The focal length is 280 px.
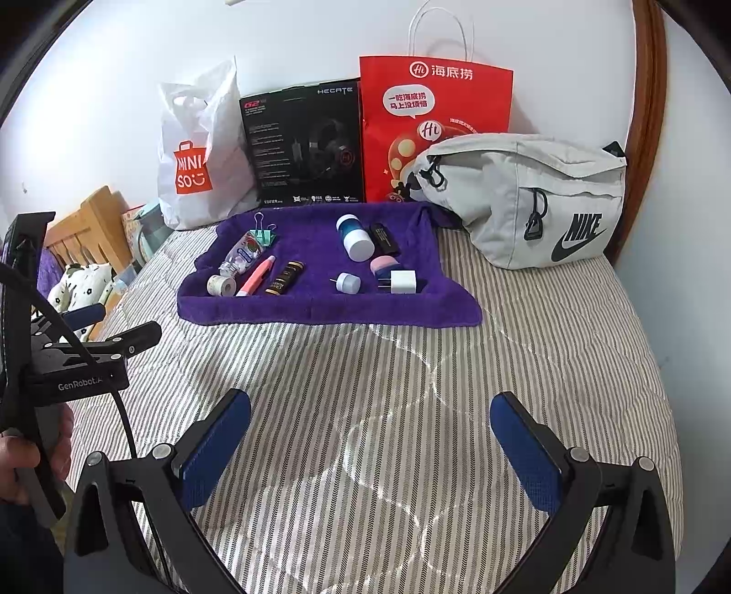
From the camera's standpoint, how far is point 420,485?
7.71 inches

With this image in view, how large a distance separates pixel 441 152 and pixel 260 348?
0.328m

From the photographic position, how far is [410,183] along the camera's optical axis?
0.418m

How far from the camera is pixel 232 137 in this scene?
0.376 meters

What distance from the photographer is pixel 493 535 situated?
15.7 centimetres

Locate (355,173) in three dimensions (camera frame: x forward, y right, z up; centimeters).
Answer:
(44.1, -2.7, 23.5)

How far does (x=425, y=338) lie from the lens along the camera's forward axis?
29.4cm

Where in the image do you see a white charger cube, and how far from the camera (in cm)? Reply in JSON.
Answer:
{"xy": [402, 281], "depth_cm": 31.2}

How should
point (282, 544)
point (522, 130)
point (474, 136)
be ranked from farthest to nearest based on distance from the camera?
point (522, 130) → point (474, 136) → point (282, 544)

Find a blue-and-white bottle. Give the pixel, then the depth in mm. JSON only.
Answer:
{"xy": [355, 238], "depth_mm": 356}

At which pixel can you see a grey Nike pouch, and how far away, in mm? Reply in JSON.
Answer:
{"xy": [525, 201], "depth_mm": 285}

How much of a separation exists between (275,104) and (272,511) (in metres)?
0.540

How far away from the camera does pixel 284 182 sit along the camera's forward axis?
0.465 m

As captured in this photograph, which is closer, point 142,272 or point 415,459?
point 415,459

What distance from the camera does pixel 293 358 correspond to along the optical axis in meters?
0.285

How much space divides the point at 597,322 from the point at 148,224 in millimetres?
884

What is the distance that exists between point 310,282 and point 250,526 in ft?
0.944

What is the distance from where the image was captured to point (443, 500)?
7.28 inches

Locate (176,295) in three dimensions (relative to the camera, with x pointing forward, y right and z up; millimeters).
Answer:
(367, -310, 24)

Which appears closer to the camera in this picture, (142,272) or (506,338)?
(506,338)

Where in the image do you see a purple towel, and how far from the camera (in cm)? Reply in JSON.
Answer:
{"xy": [319, 311], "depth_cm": 29.9}
